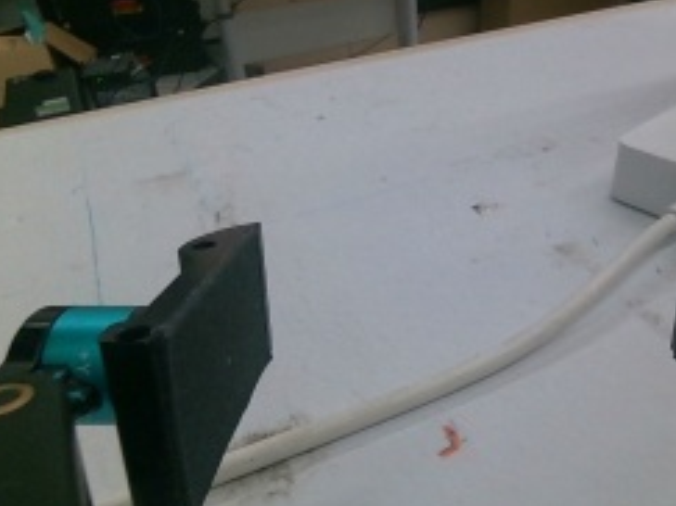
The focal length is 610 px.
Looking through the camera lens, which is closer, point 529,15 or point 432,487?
point 432,487

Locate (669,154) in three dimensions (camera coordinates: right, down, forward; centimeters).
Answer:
(14.6, -4.4, 24.9)

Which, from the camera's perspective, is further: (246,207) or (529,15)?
(529,15)

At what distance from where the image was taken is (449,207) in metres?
0.291

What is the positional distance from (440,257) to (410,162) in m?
0.092

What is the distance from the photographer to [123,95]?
5.356 feet

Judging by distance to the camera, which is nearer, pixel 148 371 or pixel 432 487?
pixel 148 371

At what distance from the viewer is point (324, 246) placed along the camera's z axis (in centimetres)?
27.7

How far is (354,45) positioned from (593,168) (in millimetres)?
1945

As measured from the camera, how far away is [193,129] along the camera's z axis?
409 mm

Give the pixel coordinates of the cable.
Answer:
[457,382]

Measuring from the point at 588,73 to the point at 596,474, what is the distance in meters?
0.346

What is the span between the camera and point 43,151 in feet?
1.330

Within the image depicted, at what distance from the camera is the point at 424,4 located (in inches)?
102.60

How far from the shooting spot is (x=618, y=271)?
221 millimetres

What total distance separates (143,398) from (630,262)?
20.5 cm

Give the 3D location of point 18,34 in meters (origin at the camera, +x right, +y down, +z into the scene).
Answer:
(-1.116, -0.773, 2.300)

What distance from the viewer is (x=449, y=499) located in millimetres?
165
